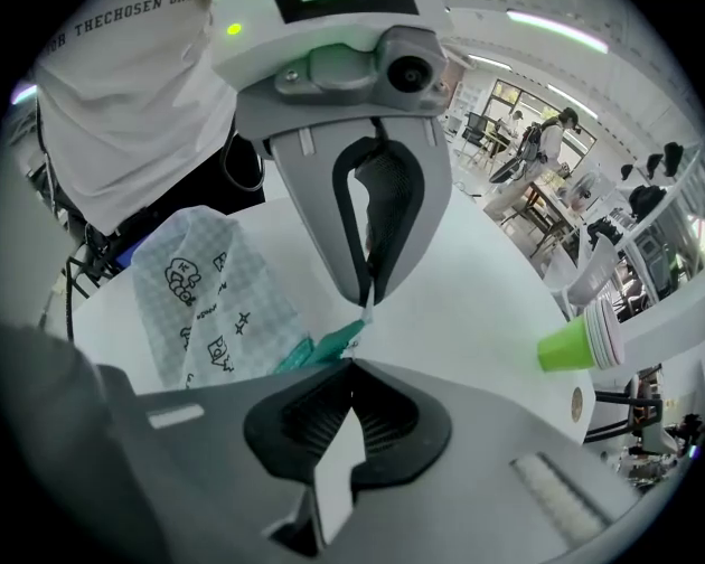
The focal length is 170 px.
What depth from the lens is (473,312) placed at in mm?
161

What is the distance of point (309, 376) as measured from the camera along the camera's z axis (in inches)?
2.55

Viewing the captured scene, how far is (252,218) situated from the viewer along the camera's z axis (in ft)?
0.599

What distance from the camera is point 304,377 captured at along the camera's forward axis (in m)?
0.063

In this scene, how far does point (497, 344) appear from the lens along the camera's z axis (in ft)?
0.478

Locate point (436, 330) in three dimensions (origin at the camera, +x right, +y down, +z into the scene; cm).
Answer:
(8.1, 4.8, 14.9)

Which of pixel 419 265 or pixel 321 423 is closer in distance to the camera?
pixel 321 423

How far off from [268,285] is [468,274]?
0.729ft

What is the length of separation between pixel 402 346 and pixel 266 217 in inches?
8.12

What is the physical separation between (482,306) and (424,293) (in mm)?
79

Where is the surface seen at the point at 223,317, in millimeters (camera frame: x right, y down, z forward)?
(-104, 29, 115)

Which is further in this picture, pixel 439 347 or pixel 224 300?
pixel 439 347

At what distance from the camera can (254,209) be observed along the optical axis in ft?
0.621

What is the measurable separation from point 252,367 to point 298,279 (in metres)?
0.084

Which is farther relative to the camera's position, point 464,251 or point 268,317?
point 464,251

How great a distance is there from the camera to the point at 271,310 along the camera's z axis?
0.124m

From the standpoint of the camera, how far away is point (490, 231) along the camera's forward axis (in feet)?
0.768
